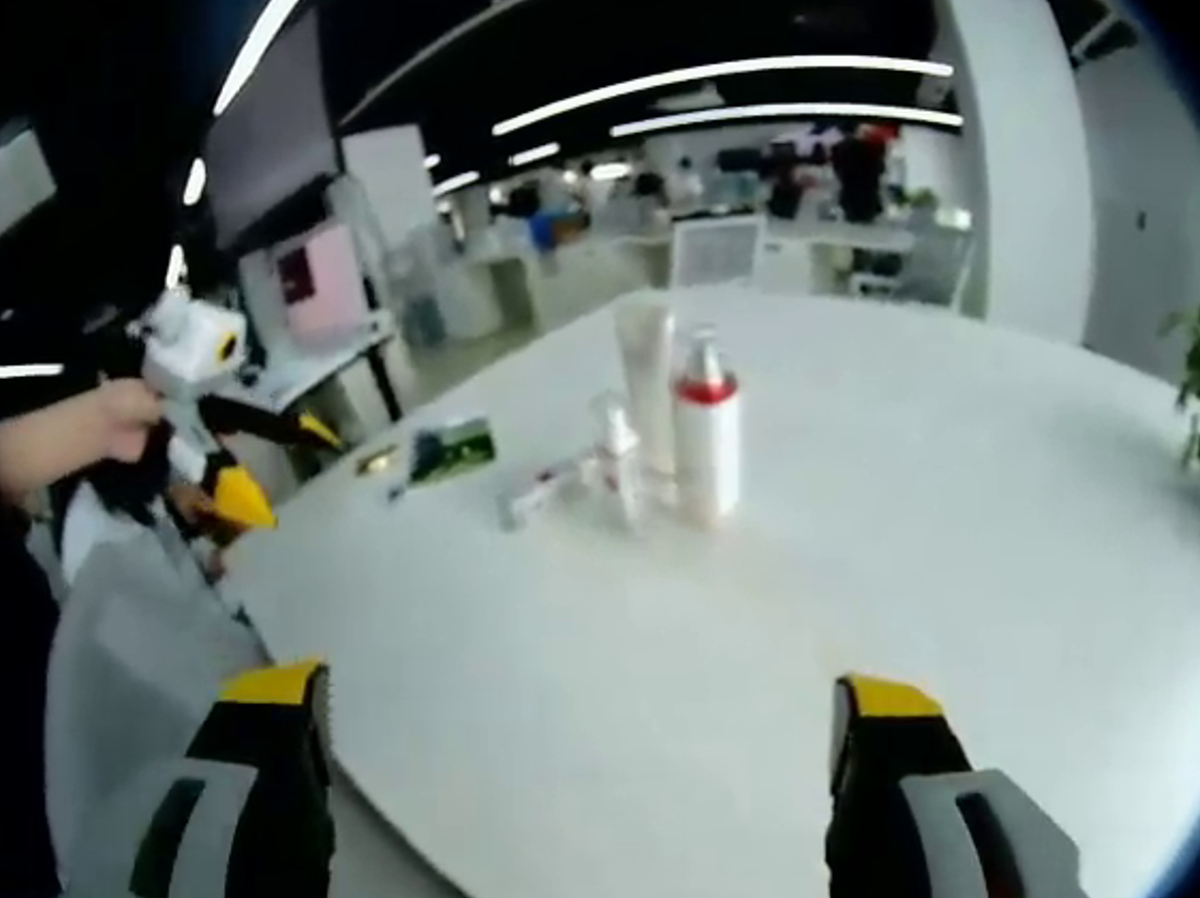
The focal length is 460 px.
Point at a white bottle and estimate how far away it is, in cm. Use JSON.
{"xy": [704, 388], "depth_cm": 31.0}
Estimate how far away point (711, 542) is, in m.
0.361
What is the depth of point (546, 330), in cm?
319.3
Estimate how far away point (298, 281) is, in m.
0.787
